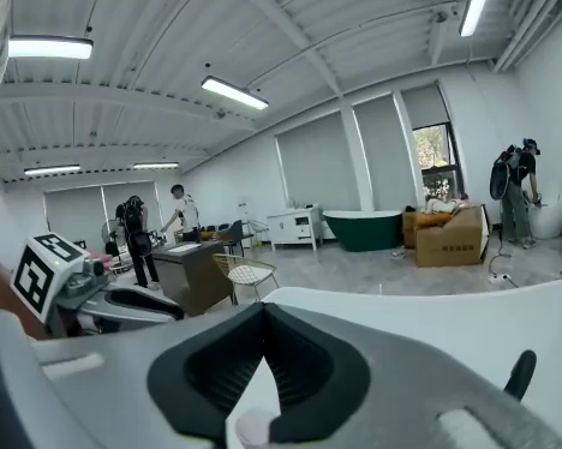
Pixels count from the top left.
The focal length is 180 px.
Question: depth check: the spot at (x=102, y=210) vs the spot at (x=360, y=183), which is farther
Return JSON.
Answer: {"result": "spot at (x=102, y=210)"}

Question: Along the viewing direction, how far away is the spot at (x=213, y=211)? I need it in metres. Return JSON.
Answer: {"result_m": 5.21}

Question: Looking at this photo, what's the depth of the spot at (x=294, y=225)? I need it in metres. Return JSON.
Answer: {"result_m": 3.41}

Question: For this image, is the spot at (x=190, y=181) less than 4 metres away from the camera? Return JSON.
Answer: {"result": false}

Question: With the spot at (x=360, y=293) as zero, what's the depth of the spot at (x=243, y=184)? I need it in metres. Return JSON.
Answer: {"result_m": 2.74}

Question: Measure the straight-line distance from the spot at (x=190, y=181) to the spot at (x=243, y=184). I need it in metres. Return JSON.
Answer: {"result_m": 2.25}

Question: So how far is the spot at (x=360, y=293) from the spot at (x=102, y=210)? I need it in metres. Return JSON.
Answer: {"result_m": 6.26}

Question: Please estimate how far the spot at (x=360, y=183) lies from the spot at (x=213, y=211). I need it in metres. Return JSON.
Answer: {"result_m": 4.06}

